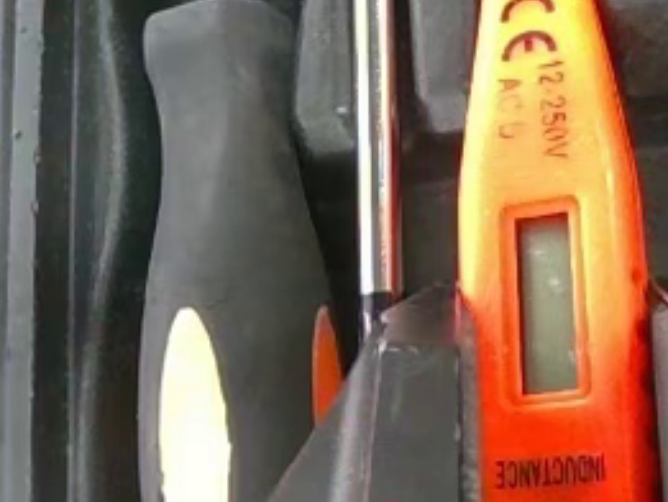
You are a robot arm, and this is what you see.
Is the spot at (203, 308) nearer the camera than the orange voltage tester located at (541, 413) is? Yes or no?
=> No.
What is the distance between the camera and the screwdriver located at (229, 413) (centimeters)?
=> 11.4 centimeters.
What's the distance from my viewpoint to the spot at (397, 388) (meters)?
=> 0.079 meters.
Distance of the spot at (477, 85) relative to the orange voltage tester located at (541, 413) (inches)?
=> 1.3 inches.
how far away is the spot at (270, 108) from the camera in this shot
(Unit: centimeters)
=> 12.4 centimeters.
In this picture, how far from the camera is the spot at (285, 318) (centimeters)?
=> 11.7 centimeters.
